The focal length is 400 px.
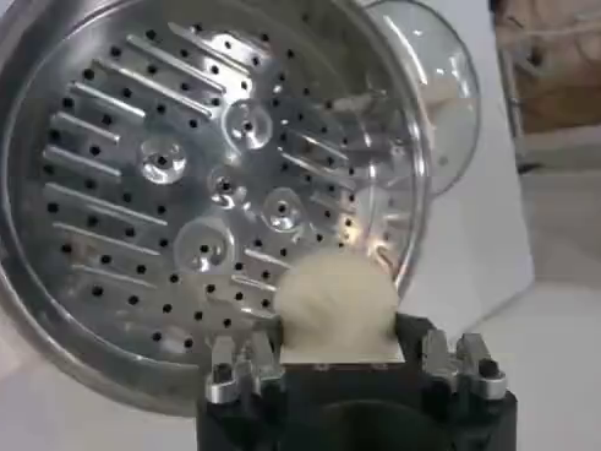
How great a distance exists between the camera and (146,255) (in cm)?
30.1

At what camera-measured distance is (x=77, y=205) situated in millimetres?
278

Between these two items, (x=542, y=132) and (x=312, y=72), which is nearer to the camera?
(x=312, y=72)

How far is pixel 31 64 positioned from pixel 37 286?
139 mm

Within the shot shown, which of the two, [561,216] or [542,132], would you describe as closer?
[561,216]

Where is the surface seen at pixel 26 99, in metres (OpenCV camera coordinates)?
(-0.171, -0.078, 0.257)

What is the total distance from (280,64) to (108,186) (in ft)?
0.546

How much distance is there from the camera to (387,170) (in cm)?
35.3

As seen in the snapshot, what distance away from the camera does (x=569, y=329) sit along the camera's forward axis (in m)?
0.567

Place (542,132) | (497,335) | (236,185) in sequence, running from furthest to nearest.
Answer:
(542,132) → (497,335) → (236,185)

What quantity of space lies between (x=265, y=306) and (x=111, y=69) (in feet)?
0.701

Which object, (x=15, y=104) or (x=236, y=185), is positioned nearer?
(x=15, y=104)

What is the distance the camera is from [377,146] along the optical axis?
362 mm

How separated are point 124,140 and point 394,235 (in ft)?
0.716

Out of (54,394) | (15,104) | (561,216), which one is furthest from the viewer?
(561,216)

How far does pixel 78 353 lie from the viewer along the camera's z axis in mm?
223

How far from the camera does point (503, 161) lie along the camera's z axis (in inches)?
25.88

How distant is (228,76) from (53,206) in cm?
15.6

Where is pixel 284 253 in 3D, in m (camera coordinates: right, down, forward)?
(-0.013, 0.024, 0.352)

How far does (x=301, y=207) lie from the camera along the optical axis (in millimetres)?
351

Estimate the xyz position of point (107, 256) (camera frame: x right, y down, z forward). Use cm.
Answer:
(-13.7, 2.2, 29.1)

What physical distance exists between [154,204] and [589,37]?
195.1 centimetres

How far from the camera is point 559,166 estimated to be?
1.315m
